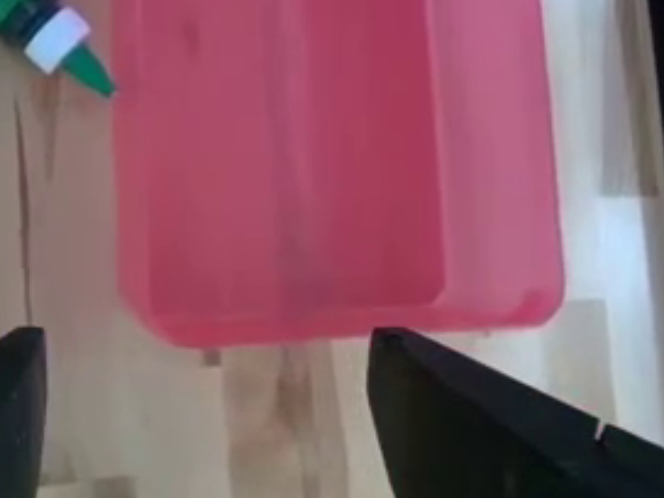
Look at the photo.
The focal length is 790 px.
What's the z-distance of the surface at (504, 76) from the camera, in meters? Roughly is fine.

The distance from the camera to the surface at (504, 76) is 0.41 meters.

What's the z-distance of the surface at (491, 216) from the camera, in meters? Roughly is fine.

The distance from the camera to the surface at (491, 216) is 0.44 meters.

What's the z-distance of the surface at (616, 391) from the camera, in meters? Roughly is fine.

The distance from the camera to the surface at (616, 391) is 0.46 meters.

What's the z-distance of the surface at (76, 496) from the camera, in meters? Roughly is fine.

The distance from the camera to the surface at (76, 496) is 0.32 meters.

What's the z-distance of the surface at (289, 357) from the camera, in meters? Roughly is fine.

The distance from the camera to the surface at (289, 357) is 0.38 meters.

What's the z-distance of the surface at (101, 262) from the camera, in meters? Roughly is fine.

The distance from the camera to the surface at (101, 262) is 0.34 meters.

